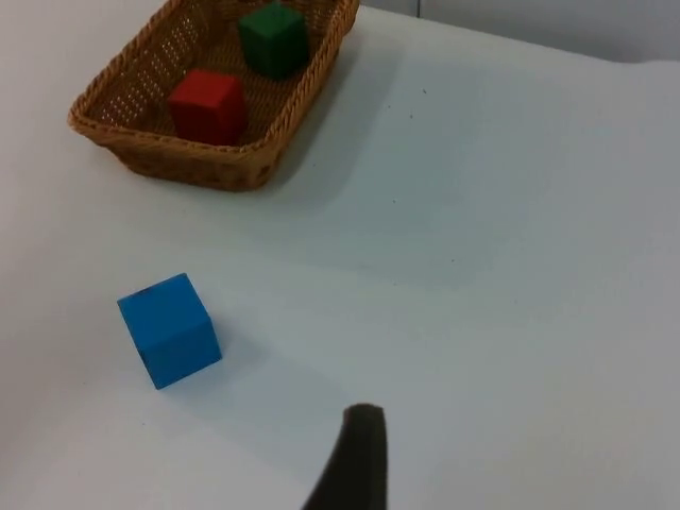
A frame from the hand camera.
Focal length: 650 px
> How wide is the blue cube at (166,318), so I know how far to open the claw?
Best guess: 4.9 cm.
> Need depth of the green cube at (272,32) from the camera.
63.7 cm or so.
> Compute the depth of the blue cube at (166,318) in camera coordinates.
Roughly 43.2 cm.
